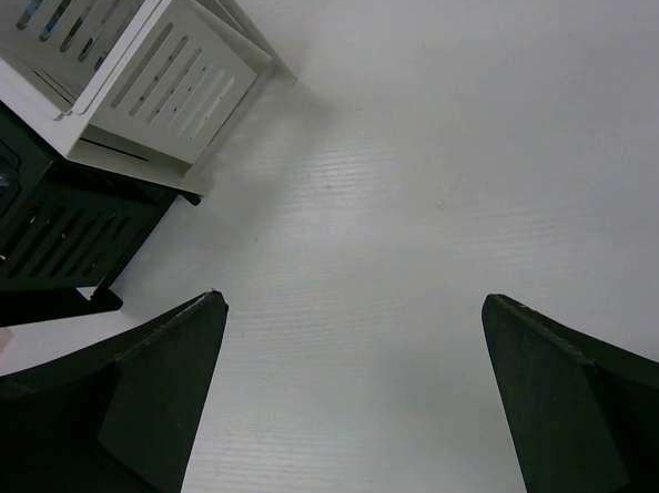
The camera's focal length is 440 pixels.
* **fingertip approach distance the black bin near [74, 221]:** 8.7 centimetres
* **the black bin near [74, 221] L/R of the fingertips:** left
